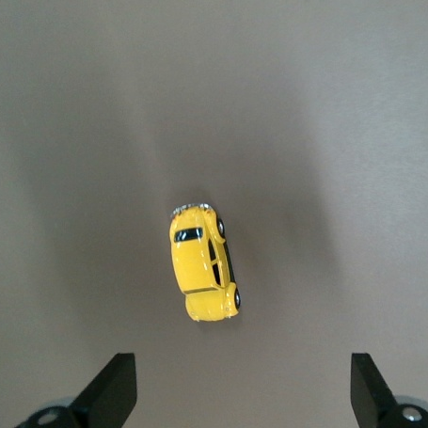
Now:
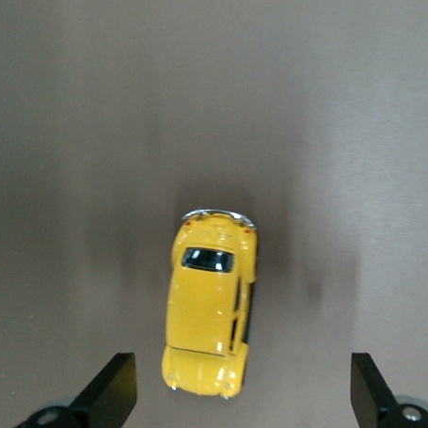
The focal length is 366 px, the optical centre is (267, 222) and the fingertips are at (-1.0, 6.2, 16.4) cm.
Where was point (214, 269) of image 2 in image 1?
[193, 239]
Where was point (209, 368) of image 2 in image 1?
[211, 300]
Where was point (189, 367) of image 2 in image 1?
[201, 304]
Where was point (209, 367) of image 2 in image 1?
[211, 299]
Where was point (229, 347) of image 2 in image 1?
[218, 282]
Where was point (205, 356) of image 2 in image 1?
[207, 293]
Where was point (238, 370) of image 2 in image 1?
[231, 298]
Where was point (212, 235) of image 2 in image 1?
[188, 220]
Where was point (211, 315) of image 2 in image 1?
[199, 266]
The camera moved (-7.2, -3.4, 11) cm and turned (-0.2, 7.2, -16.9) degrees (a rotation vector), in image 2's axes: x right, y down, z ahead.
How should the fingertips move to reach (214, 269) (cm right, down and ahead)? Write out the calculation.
In image 1: (193, 239)
Lens distortion: small
Corrected for the turn = (193, 239) rotated by (0.2, -7.2, 16.9) degrees = (143, 208)
Disparity in x = 143 - 214 = -71 px
Pixels from centre = 143 - 267 = -124 px
Depth = (focal length * move right - pixels from centre * move ahead) / disparity = (366 * (-7.2) - (-124) * 11) / (-71) = (-2635.2 - (-1364)) / (-71) = -1271.2 / (-71) = 17.9 cm
Right of the camera = (x - centre x) * depth / focal length = (214 - 267) * 17.9 / 366 = -2.6 cm
Down from the camera = (y - centre y) * depth / focal length = (269 - 222) * 17.9 / 366 = 2.3 cm
Offset = (right, down, depth) - fingertips = (-2.6, 2.3, 17.9) - (-1.0, 6.2, 16.4) = (-1.6, -3.9, 1.5) cm
Between the fingers? no
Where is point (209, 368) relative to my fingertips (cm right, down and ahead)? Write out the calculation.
In image 1: (211, 300)
Lens distortion: small
Corrected for the turn = (211, 300) rotated by (0.2, -7.2, 16.9) degrees = (142, 274)
Disparity in y = 274 - 368 = -94 px
Pixels from centre = 274 - 222 = 52 px
Depth = (focal length * move down - pixels from centre * move ahead) / disparity = (366 * (-3.4) - 52 * 11) / (-94) = (-1244.4 - 572) / (-94) = -1816.4 / (-94) = 19.3 cm
Right of the camera = (x - centre x) * depth / focal length = (209 - 267) * 19.3 / 366 = -3.1 cm
Down from the camera = (y - centre y) * depth / focal length = (368 - 222) * 19.3 / 366 = 7.7 cm
Offset = (right, down, depth) - fingertips = (-3.1, 7.7, 19.3) - (-1.0, 6.2, 16.4) = (-2.1, 1.5, 2.9) cm
Between the fingers? no
